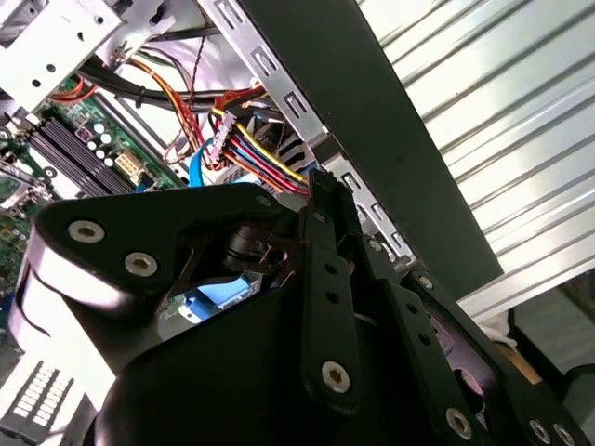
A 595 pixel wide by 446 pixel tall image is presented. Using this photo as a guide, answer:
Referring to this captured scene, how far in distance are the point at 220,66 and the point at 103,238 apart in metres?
0.266

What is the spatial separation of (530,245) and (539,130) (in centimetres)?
14.2

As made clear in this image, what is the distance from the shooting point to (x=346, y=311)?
81mm

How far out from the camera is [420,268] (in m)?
0.211

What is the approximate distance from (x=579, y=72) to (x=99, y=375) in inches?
16.72

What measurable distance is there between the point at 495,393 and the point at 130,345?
8.5 centimetres

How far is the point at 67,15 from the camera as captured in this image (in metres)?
0.143

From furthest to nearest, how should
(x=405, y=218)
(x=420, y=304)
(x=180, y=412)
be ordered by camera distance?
(x=405, y=218)
(x=420, y=304)
(x=180, y=412)

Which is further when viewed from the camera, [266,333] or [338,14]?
[338,14]

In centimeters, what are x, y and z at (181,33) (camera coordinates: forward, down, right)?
(28.7, -14.8, -9.0)

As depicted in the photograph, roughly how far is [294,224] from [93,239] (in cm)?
6.4

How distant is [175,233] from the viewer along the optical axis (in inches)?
3.27

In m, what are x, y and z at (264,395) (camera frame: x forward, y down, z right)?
(0.064, 0.030, -0.006)

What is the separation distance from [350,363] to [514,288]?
47.5 cm

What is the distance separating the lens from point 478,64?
0.320m

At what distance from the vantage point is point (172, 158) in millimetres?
329

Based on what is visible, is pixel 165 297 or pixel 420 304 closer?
pixel 165 297

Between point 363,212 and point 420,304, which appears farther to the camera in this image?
point 363,212

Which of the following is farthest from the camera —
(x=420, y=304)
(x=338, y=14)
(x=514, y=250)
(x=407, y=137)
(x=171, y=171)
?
(x=514, y=250)

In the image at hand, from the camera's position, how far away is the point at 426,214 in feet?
0.619

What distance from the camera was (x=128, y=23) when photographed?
0.768ft

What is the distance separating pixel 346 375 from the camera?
0.216 ft

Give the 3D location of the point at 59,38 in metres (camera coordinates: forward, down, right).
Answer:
(0.147, -0.074, -0.096)
